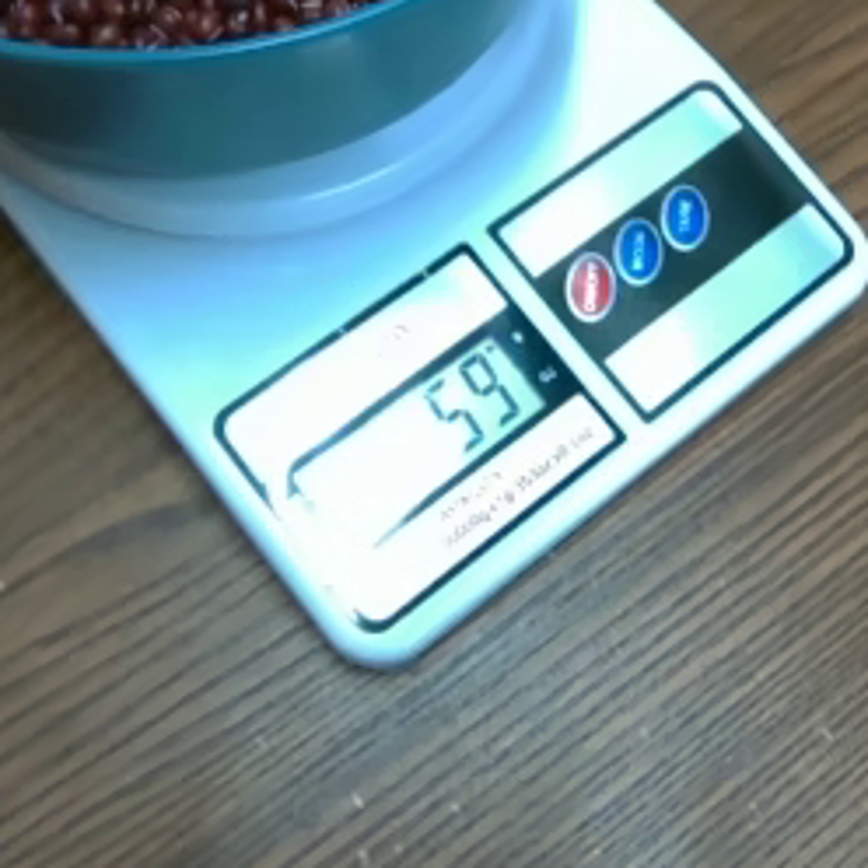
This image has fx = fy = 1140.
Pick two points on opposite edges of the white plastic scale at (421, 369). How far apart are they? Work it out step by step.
Actual size ≈ 15.0 cm
Opposite edges: (152, 402), (664, 11)
Size in the image = √((664 − 152)² + (402 − 11)²) = 644 px
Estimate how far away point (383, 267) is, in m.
0.24
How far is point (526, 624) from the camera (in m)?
0.24
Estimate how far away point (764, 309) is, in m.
0.26
